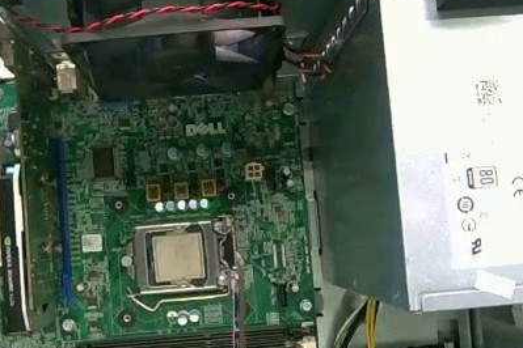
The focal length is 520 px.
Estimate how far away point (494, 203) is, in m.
0.206
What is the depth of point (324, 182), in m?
0.333
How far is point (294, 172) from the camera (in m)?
0.348
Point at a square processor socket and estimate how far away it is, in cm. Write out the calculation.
Location: (177, 255)
Edges: (135, 260), (218, 256)
Apparent size = sqrt((218 - 135)**2 + (260 - 256)**2) = 83 px
Real size ~ 5.5 cm
Distance = focal length * real size / apparent size = 520 * 5.5 / 83 = 34.5 cm
